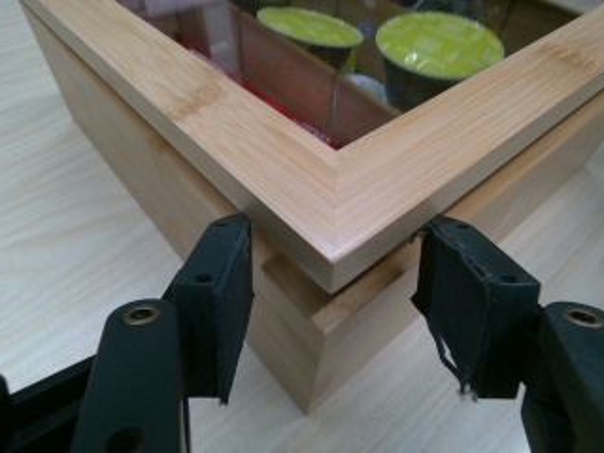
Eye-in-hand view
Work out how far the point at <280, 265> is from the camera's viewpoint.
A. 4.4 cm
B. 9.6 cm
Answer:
B. 9.6 cm
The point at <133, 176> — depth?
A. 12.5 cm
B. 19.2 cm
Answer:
B. 19.2 cm
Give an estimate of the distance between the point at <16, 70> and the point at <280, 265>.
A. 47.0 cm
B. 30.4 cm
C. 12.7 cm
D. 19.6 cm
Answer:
B. 30.4 cm
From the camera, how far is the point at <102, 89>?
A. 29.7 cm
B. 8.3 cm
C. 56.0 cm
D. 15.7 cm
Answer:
D. 15.7 cm
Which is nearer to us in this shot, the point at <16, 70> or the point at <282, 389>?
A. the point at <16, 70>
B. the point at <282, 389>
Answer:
B. the point at <282, 389>
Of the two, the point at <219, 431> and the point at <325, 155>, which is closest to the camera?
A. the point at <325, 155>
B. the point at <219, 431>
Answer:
A. the point at <325, 155>
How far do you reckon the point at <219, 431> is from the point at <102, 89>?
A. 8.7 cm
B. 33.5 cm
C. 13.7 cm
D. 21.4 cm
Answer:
C. 13.7 cm
